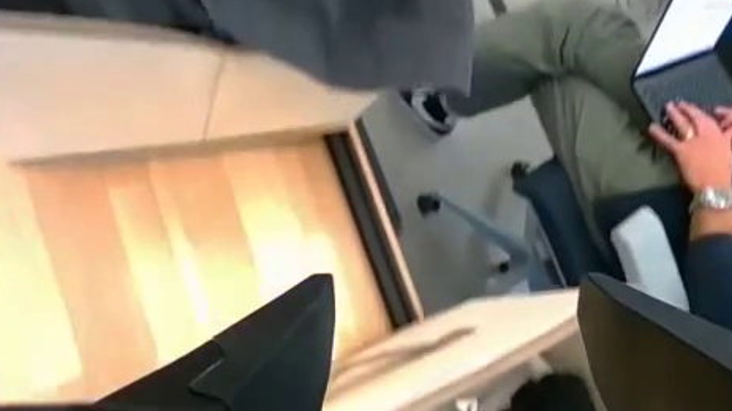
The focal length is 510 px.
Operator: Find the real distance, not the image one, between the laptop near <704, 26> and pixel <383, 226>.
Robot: approx. 832 mm
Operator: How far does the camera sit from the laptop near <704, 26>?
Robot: approx. 909 mm
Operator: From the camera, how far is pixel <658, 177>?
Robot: approx. 900 mm
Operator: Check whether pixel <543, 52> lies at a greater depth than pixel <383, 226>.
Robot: yep
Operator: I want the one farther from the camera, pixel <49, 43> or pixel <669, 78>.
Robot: pixel <669, 78>
